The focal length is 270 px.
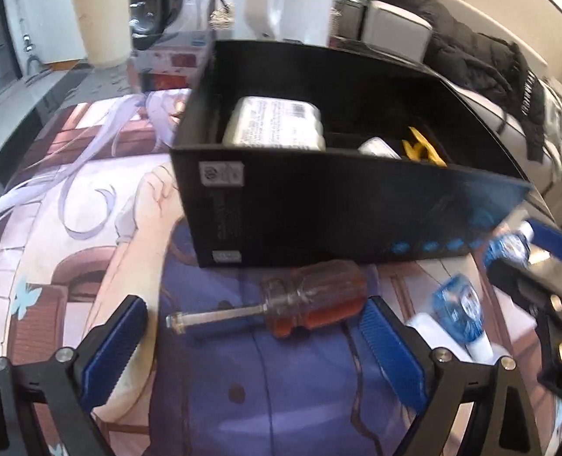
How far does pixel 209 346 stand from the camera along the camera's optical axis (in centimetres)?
10.6

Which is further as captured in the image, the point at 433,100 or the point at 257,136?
the point at 433,100

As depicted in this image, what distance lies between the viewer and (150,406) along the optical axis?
0.085m

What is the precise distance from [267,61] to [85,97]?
23.0 cm

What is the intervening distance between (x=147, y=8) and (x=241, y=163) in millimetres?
1366

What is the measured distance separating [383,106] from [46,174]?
10.66 inches

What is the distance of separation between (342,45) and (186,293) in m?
0.491

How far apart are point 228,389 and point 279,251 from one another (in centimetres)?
6.5

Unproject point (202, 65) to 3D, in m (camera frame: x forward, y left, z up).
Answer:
(0.105, 0.035, 0.077)

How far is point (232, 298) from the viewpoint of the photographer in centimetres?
12.1

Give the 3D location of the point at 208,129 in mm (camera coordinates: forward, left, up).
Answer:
(125, 36, 50)

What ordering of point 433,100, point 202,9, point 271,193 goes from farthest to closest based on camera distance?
point 202,9 → point 433,100 → point 271,193

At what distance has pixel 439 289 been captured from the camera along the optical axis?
12.7 centimetres

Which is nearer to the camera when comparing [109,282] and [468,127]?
[109,282]

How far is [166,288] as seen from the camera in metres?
0.118

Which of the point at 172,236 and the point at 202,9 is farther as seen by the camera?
the point at 202,9

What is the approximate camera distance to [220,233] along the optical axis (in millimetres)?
103

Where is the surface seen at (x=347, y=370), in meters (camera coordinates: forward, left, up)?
(0.108, -0.032, -0.065)

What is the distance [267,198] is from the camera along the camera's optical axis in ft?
0.291

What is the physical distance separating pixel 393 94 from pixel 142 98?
0.747 feet

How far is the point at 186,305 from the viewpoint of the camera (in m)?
0.115

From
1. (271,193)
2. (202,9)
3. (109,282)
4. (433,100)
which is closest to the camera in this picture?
(271,193)

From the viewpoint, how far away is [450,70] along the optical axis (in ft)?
2.169
